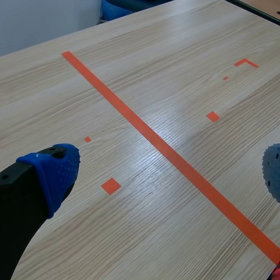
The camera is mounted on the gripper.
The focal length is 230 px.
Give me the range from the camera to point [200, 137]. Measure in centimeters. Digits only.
37.1

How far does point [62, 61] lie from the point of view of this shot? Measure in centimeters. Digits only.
48.6

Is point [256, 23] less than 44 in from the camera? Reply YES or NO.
YES

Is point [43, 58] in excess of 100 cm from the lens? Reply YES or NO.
NO

